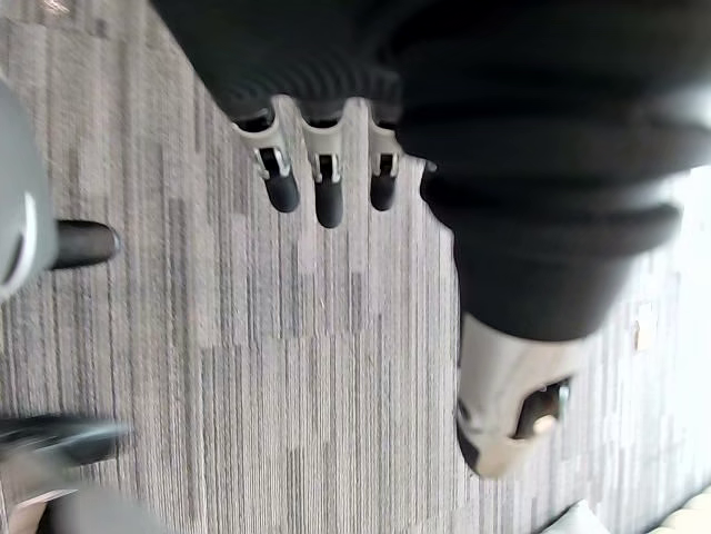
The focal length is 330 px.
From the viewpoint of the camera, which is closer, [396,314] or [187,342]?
[187,342]

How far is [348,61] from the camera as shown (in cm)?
6.5

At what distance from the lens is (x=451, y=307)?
0.808 m

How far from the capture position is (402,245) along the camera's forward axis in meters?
0.735

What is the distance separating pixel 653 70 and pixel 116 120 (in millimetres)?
631

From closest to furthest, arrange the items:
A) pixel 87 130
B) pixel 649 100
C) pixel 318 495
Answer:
1. pixel 649 100
2. pixel 87 130
3. pixel 318 495

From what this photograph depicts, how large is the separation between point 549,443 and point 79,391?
114.7cm

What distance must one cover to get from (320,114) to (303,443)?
2.198ft

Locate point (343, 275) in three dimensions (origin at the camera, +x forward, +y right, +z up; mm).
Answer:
(675, -43, 0)

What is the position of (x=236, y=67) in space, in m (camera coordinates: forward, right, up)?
(0.069, -0.026, 0.043)

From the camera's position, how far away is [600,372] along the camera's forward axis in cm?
111.9

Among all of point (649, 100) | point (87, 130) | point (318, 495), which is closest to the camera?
point (649, 100)

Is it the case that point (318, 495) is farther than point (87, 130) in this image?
Yes

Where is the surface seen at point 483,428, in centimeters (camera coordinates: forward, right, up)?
(7.6, 2.7, -3.5)

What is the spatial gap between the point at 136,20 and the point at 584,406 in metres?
1.445

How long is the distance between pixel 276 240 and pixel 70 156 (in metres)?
0.304

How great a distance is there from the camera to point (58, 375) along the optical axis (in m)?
0.473

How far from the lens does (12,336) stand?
1.465 ft

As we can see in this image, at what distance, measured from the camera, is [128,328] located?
0.510m

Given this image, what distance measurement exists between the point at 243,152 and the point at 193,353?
0.344 m

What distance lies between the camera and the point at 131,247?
0.507m

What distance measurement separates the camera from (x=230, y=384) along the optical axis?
584 millimetres

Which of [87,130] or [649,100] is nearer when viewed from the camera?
[649,100]
